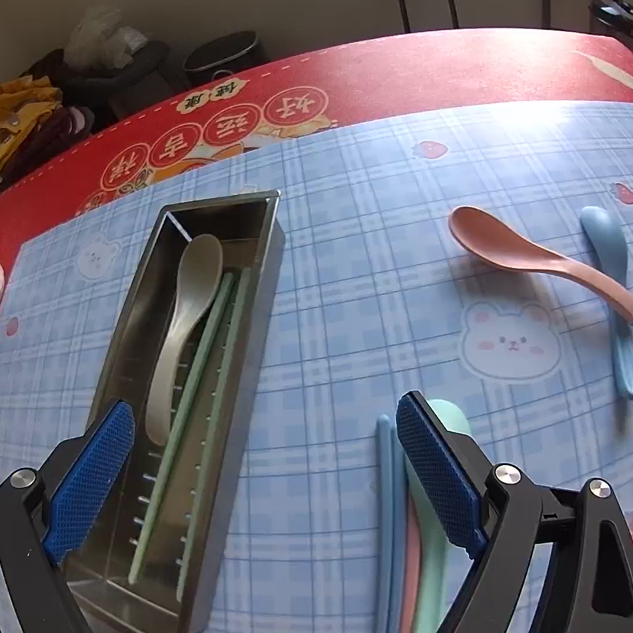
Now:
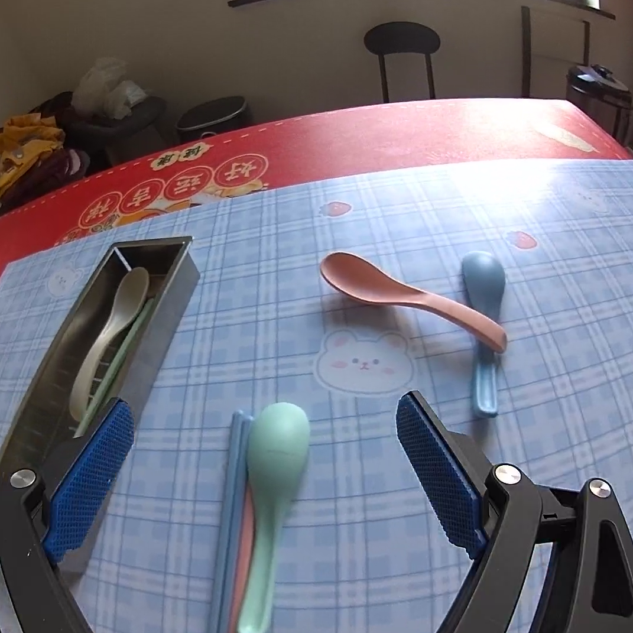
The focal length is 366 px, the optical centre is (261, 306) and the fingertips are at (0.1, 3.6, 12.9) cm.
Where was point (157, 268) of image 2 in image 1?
[225, 232]
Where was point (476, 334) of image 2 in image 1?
[611, 303]
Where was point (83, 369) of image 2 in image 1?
[158, 375]
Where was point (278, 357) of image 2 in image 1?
[415, 341]
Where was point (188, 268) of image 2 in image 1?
[277, 230]
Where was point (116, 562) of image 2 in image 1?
[246, 611]
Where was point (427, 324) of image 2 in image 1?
[564, 292]
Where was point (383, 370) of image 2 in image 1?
[532, 350]
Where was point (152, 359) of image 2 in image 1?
[254, 356]
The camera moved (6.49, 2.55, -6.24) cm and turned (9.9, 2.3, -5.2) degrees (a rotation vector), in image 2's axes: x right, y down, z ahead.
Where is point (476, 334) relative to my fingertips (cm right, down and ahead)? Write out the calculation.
In image 1: (611, 303)
Lens distortion: too large to triangulate
Depth by eye: about 20.5 cm
Right of the camera: about 13.8 cm
Down from the camera: about 1.8 cm
Offset = (right, down, depth) - fingertips = (13.8, 1.8, 20.5) - (0.1, 3.6, 12.9) = (13.7, -1.8, 7.6) cm
Between the fingers? no
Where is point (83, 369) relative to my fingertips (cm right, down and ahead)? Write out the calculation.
In image 1: (158, 375)
Lens distortion: noticeable, but triangulation still works here
With the camera's turn undone = (158, 375) rotated by (-9.9, -2.3, 5.2) degrees = (127, 434)
Shift in y = 434 - 369 = 65 px
Pixels from centre = 434 - 306 = 128 px
Depth = (focal length * move down - pixels from centre * move ahead) / shift = (366 * 2.55 - 128 * (-6.24)) / 65 = (933.3 - (-798.72)) / 65 = 1732.02 / 65 = 26.6 cm
Right of the camera: about -14.3 cm
Down from the camera: about 5.1 cm
Offset = (right, down, depth) - fingertips = (-14.3, 5.1, 26.6) - (0.1, 3.6, 12.9) = (-14.4, 1.5, 13.7) cm
Between the fingers? no
